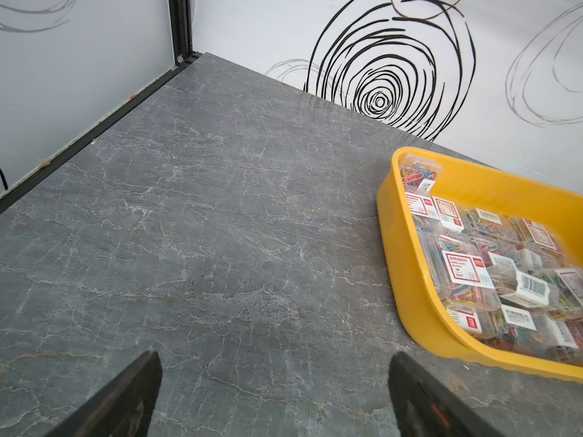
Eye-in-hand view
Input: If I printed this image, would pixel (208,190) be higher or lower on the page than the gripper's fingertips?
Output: Higher.
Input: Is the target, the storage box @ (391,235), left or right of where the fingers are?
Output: Right.
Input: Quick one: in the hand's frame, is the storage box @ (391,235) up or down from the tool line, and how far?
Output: Down 0.054 m.
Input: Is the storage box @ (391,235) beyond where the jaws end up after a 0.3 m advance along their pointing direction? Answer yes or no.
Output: no
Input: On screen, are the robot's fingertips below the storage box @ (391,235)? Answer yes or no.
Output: Yes.
